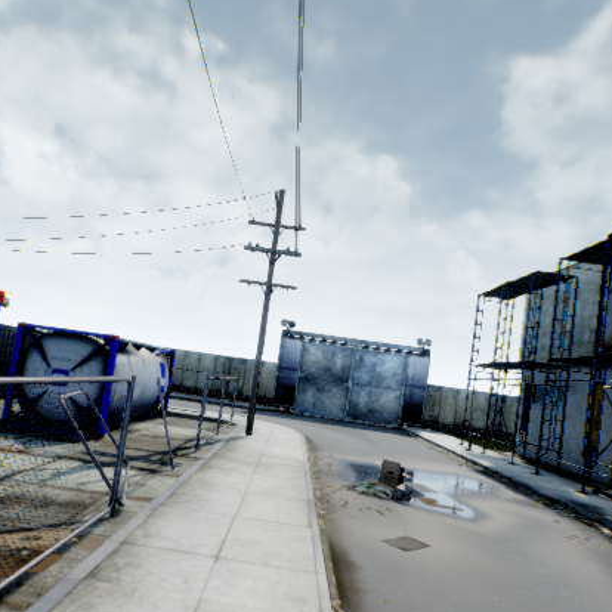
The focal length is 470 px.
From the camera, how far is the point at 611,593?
7.54m

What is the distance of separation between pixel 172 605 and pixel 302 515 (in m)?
4.25

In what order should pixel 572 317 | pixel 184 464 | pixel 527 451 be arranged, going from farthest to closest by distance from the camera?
pixel 527 451
pixel 572 317
pixel 184 464

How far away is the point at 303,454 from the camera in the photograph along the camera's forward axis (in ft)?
51.2

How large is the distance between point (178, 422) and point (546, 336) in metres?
19.5

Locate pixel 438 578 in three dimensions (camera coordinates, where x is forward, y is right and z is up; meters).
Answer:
(7.01, 2.01, -4.21)

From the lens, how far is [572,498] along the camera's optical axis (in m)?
14.7

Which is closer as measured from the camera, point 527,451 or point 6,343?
point 6,343

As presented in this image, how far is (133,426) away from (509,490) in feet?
43.0

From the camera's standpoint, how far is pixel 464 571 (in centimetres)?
750

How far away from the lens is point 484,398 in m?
36.9

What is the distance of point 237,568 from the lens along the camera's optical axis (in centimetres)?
577

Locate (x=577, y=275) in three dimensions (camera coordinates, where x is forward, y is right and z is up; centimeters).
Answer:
(2406, 1310, 127)

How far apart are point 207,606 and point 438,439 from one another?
25944 mm

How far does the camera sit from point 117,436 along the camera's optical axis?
13756mm

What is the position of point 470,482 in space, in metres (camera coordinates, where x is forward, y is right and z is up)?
(16.10, 5.62, -6.17)

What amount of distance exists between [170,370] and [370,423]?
20.6 metres

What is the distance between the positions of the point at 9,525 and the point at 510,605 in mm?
7036

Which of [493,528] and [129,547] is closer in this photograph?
[129,547]

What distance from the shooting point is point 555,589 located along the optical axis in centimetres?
734

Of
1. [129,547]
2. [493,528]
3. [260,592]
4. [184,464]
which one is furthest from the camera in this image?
[184,464]

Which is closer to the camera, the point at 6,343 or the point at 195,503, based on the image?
the point at 195,503

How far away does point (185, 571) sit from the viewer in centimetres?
545
